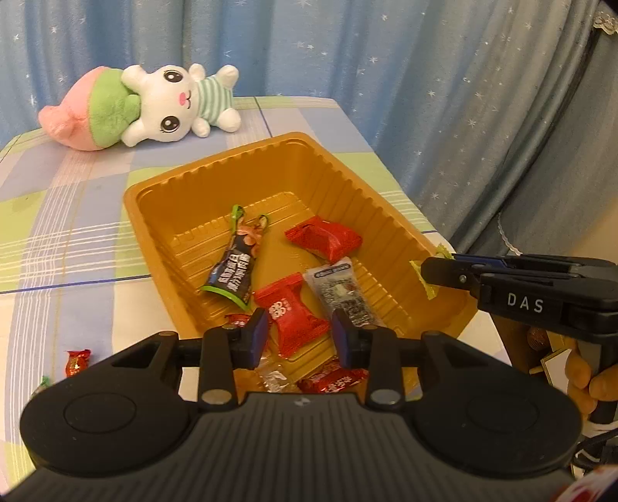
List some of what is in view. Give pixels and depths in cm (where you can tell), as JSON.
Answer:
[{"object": "yellow-green candy", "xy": [430, 290]}, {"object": "plush rabbit", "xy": [155, 104], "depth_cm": 33.9}, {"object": "clear black-and-white packet", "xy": [340, 290]}, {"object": "red candy packet", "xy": [290, 317], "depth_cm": 22.4}, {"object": "small red candy", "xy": [77, 361], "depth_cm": 17.2}, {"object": "orange plastic tray", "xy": [216, 158], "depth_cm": 27.3}]

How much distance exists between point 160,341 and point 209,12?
1.994 feet

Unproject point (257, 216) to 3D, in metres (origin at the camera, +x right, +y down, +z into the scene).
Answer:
(-0.050, -0.032, 0.318)

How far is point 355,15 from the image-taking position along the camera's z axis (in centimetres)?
52.0

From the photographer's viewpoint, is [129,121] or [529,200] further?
[529,200]

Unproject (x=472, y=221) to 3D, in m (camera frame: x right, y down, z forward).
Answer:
(0.788, -0.105, 1.161)

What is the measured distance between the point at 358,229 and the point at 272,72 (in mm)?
471

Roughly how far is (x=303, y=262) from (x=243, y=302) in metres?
0.079

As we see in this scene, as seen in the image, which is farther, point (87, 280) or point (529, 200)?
point (529, 200)

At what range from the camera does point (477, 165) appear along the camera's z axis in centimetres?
96.1

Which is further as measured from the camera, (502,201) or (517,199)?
(502,201)

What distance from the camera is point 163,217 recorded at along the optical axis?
26.2cm

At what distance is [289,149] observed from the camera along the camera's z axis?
31.9cm

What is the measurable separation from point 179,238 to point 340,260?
0.166 m

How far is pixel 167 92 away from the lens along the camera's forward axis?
0.336 m

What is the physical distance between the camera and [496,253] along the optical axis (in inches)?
41.21

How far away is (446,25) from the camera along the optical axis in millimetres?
489

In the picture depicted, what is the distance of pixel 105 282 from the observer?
24.1 cm
